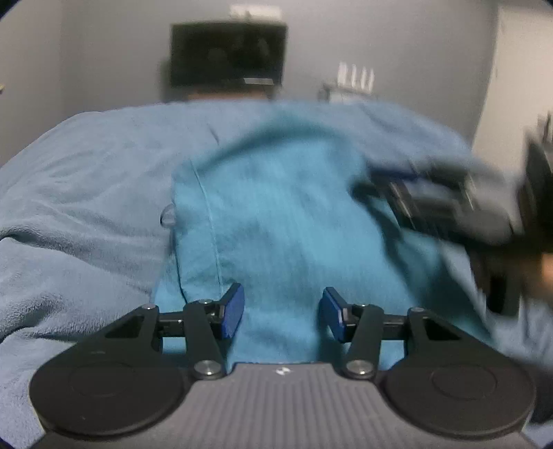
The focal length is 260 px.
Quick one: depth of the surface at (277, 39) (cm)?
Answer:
146.8 cm
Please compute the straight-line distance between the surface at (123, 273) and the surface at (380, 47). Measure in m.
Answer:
2.334 m
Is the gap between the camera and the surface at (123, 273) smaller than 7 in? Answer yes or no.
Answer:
no
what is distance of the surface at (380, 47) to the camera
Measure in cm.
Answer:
165.1 cm
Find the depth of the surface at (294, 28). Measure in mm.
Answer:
1537 mm
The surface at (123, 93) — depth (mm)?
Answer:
1642 mm
